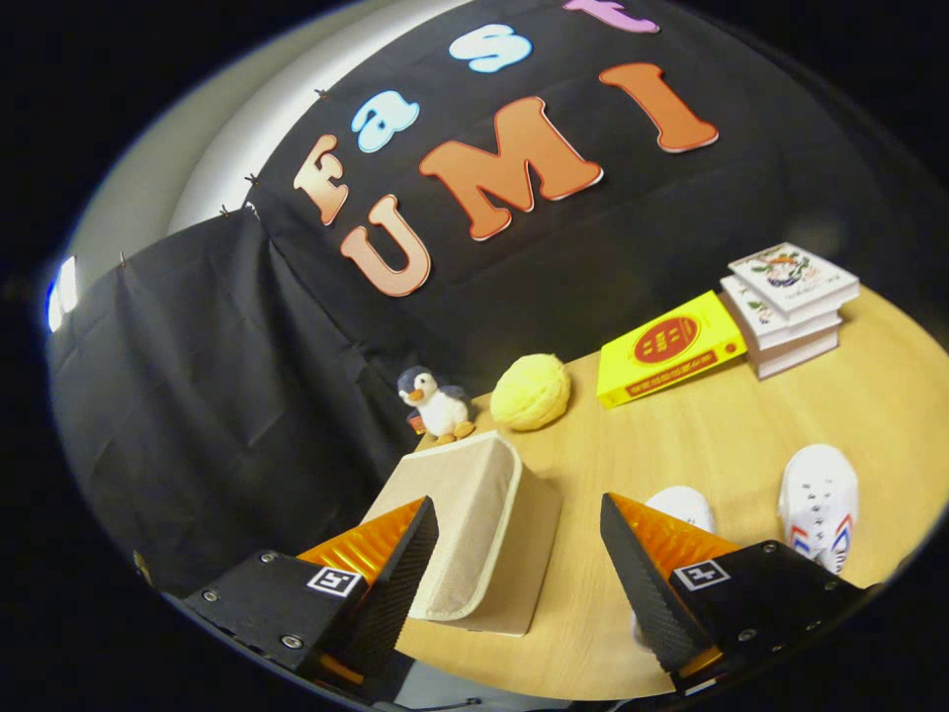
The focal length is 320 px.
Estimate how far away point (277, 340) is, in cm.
87.9
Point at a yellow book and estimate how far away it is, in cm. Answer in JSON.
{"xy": [687, 342], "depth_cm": 45.4}
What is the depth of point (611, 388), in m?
0.502
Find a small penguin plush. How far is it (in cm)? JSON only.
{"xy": [437, 399], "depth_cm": 72.8}
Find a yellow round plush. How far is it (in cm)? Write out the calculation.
Pixel: (533, 387)
Edge pixels: (493, 392), (569, 392)
Size in the image = 569 - 493 = 76 px
Physical size ≈ 13.7 cm
Distance = focal length * physical size / size in the image = 320 * 13.7 / 76 = 57.7 cm
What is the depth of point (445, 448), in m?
0.400
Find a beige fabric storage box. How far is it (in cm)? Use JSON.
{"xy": [498, 505], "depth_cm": 29.0}
